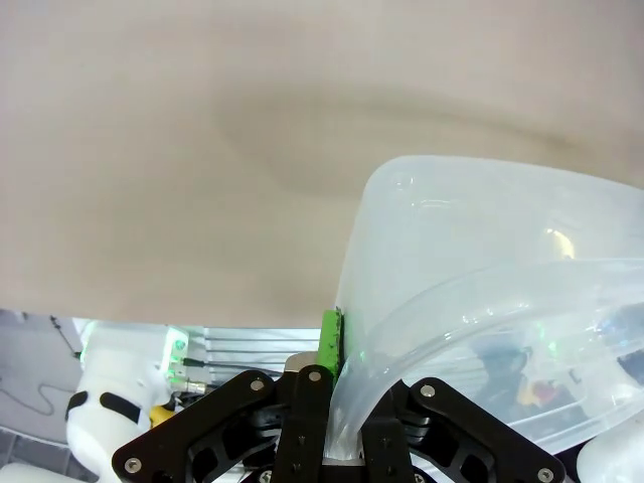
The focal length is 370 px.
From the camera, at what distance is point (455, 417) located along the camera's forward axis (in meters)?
0.091

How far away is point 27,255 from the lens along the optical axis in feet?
0.972

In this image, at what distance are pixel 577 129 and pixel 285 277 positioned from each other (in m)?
0.337

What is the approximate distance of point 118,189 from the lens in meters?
0.279

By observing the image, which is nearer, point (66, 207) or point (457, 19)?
point (457, 19)

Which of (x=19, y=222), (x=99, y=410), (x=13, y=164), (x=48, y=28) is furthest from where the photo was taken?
(x=99, y=410)

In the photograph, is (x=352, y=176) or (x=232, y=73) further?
(x=352, y=176)

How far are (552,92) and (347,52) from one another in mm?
200

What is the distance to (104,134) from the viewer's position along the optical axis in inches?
9.90

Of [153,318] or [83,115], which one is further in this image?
[153,318]

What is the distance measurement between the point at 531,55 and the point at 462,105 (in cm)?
8.7

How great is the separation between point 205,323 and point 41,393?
2343 millimetres

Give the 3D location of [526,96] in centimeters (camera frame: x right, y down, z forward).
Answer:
(18.5, -13.6, 27.5)

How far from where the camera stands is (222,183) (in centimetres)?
29.0

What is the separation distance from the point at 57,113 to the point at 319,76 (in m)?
0.220

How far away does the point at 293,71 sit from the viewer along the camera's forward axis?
249mm

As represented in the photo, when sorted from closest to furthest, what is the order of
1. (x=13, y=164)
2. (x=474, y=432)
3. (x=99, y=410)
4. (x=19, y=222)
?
(x=474, y=432)
(x=13, y=164)
(x=19, y=222)
(x=99, y=410)

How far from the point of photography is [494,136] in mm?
294

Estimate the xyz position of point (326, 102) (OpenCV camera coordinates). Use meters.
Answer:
(0.003, -0.111, 0.265)

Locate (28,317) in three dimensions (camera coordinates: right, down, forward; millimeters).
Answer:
(-1505, 362, 1413)

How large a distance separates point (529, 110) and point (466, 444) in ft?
1.008

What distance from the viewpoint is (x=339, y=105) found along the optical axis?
0.267m

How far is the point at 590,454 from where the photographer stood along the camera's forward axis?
394 mm
